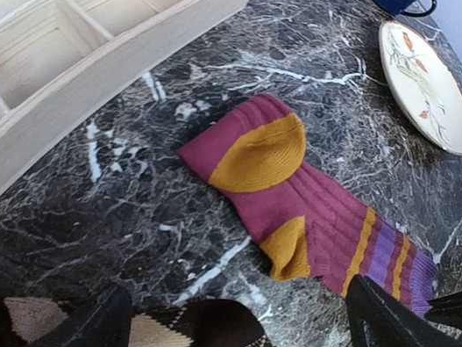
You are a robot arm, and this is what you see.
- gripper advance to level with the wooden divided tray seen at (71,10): 0.13 meters.
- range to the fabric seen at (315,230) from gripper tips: 0.13 meters.
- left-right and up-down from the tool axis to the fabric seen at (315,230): 0.06 meters to the right and 0.06 meters down.
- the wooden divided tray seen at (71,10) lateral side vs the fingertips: Left.
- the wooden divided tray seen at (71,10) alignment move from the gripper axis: 0.11 meters to the left and 0.09 meters up.
